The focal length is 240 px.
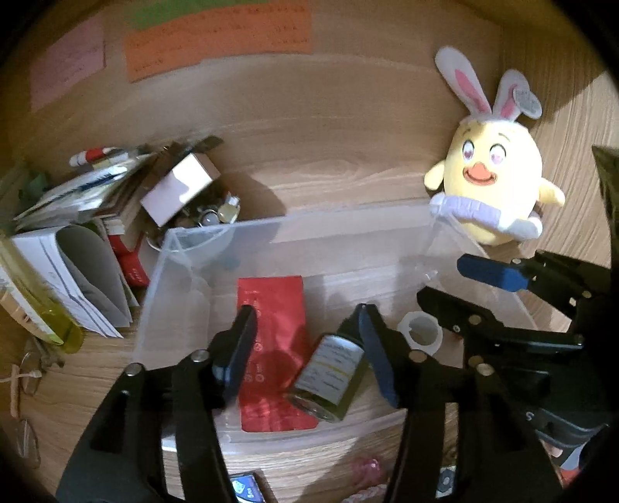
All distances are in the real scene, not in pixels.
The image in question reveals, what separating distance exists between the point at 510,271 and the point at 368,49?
269 mm

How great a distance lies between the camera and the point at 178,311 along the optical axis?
157 millimetres

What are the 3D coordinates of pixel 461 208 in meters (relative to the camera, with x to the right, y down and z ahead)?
(0.178, -0.049, 0.235)

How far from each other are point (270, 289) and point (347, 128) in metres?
0.212

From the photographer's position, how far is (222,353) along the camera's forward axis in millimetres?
80

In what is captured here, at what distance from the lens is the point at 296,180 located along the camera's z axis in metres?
0.296

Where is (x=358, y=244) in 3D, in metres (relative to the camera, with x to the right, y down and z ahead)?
(0.046, -0.005, 0.221)

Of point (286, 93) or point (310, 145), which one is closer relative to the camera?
point (286, 93)

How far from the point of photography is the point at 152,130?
0.202 m

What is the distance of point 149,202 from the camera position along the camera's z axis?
18.5cm

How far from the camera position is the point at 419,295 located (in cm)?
13.9

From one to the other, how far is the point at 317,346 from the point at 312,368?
2.0 centimetres

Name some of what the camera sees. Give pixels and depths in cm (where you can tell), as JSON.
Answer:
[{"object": "clear plastic bin", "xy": [309, 224]}, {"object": "white tape roll", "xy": [421, 332], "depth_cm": 17.4}, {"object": "small cardboard box", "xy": [181, 185], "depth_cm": 19.0}, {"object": "small dark bottle", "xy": [332, 371], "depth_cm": 12.4}, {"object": "red packet", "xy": [270, 309], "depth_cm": 18.0}]

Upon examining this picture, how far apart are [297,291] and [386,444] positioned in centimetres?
14.3

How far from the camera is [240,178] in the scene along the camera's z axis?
27.5 cm

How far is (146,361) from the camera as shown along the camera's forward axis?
0.321 feet

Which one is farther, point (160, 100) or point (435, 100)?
point (435, 100)

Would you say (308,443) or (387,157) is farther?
(387,157)
